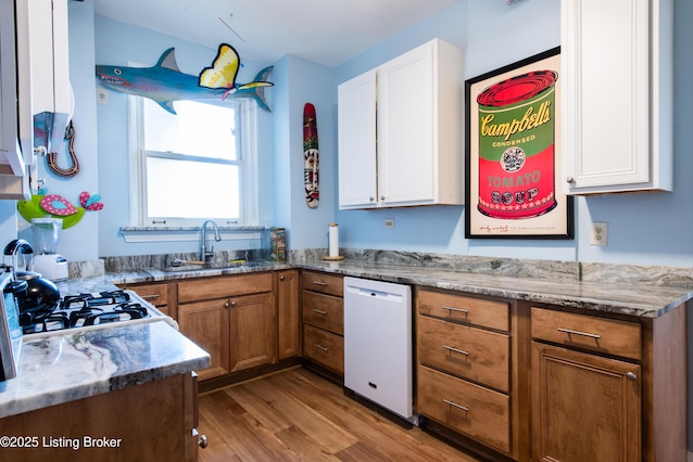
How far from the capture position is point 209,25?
2.85 metres

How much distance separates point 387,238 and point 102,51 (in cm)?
254

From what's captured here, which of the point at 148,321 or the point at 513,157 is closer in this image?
the point at 148,321

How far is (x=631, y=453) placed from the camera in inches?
53.1

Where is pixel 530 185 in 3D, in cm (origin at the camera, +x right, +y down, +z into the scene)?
(107, -26, 218)

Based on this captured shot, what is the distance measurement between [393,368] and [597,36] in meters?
1.95

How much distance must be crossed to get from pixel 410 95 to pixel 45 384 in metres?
2.35

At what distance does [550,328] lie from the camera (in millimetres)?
1562

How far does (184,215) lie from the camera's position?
10.3 ft

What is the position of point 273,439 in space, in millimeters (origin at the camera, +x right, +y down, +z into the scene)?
(-404, 1152, 2065)

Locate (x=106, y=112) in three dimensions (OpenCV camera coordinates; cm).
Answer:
(-175, -87, 275)

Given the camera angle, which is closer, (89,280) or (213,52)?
(89,280)

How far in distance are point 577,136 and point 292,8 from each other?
2.03 m

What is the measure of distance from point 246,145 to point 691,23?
306cm

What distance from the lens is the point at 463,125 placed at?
2501 mm

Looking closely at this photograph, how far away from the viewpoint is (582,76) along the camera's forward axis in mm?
1700

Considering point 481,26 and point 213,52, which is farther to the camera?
point 213,52

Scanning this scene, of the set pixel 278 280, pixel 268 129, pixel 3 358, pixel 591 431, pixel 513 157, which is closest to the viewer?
pixel 3 358

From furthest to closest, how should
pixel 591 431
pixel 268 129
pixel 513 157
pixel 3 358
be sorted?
pixel 268 129
pixel 513 157
pixel 591 431
pixel 3 358

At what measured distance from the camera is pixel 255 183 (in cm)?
350

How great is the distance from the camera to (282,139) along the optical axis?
11.3 feet

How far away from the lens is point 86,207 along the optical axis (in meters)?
2.44

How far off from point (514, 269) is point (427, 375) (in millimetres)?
822
